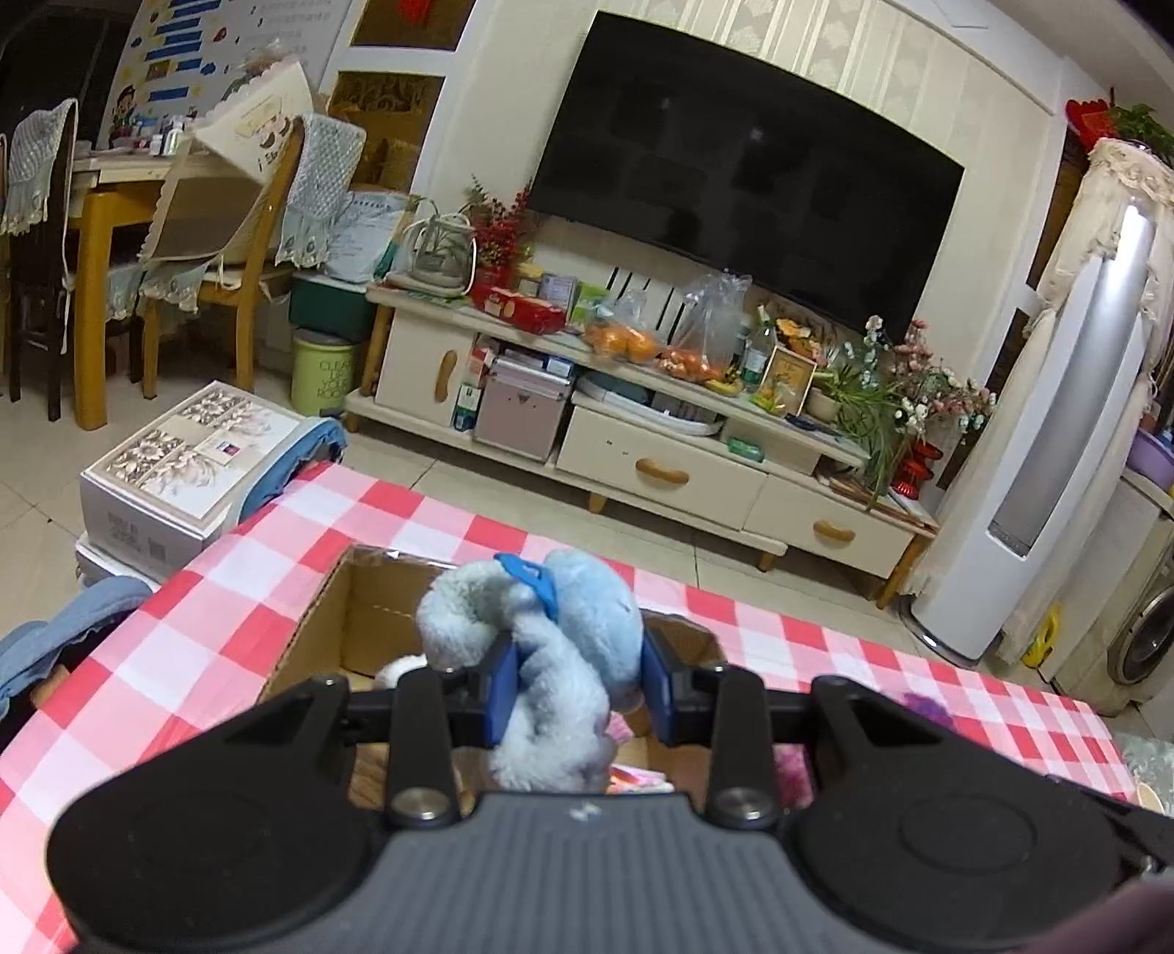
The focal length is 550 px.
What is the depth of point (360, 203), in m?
1.376
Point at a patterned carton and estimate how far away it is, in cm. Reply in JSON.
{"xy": [177, 470], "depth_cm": 41.3}
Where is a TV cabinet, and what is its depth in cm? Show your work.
Pixel: (661, 470)
Opposite edges: (619, 500), (663, 374)
Apparent size = √((663 − 619)² + (500 − 374)²) = 133 px
Physical size ≈ 34.7 cm
Distance = focal length × physical size ÷ apparent size = 550 × 34.7 ÷ 133 = 143.5 cm
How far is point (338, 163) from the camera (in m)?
1.170
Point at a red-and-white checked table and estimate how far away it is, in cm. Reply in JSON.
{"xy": [221, 617], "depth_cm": 30.8}
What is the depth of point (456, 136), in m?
1.321
